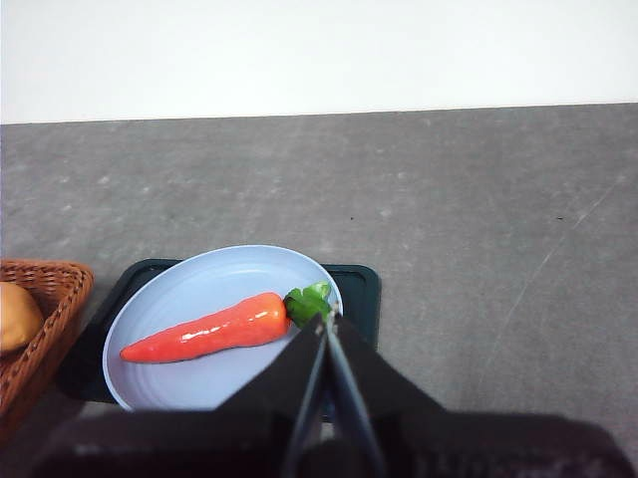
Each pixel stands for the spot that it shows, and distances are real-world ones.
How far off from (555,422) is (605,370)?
0.353 meters

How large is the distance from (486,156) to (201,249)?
38.6 cm

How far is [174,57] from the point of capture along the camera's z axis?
72.6cm

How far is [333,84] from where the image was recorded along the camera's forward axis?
720 millimetres

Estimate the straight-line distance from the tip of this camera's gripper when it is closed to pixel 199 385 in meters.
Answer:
0.272

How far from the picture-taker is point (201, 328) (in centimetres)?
36.9

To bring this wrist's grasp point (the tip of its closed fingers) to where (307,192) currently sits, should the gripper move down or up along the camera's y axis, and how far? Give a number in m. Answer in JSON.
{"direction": "up", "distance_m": 0.088}

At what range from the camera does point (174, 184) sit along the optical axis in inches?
24.47

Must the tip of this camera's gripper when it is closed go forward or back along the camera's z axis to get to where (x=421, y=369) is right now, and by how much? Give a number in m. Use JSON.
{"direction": "forward", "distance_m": 0.240}

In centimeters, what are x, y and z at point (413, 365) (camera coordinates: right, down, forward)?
(7.0, 10.5, 36.6)

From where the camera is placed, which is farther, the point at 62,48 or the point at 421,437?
the point at 62,48

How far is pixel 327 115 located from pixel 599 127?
40.2 cm

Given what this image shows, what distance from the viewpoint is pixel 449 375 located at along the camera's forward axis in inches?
14.04

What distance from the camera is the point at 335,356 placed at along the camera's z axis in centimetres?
10.6

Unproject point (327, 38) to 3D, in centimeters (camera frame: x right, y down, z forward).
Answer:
(0.1, -29.9, 67.6)

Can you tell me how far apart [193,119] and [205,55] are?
0.117 meters

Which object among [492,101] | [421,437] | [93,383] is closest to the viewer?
[421,437]

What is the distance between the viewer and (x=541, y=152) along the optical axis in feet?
1.951

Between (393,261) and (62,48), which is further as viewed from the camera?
(62,48)

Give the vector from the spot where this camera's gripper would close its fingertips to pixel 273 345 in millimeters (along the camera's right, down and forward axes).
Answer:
(-46, 62, 259)

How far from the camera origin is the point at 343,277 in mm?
447

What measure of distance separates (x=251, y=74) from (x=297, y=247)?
37.1 cm

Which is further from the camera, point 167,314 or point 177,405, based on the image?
point 167,314

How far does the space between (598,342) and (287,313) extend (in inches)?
10.00

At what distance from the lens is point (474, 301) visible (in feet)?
1.354

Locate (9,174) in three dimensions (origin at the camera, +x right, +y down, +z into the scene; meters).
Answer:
(-0.486, -0.097, 0.690)

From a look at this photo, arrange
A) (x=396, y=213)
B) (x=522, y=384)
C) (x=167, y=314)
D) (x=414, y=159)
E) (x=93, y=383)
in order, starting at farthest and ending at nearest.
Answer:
(x=414, y=159) → (x=396, y=213) → (x=167, y=314) → (x=93, y=383) → (x=522, y=384)
